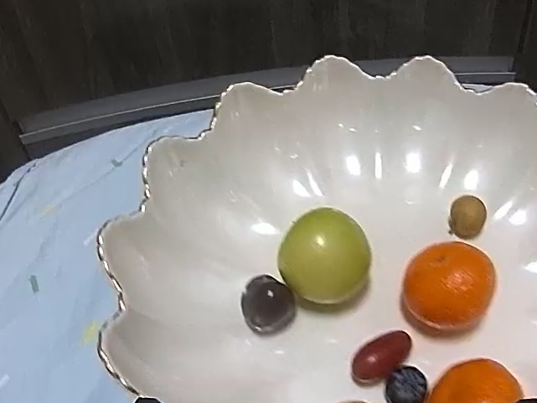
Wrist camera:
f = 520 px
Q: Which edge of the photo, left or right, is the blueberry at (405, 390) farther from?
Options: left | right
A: left
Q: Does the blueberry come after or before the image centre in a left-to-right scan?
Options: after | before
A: after
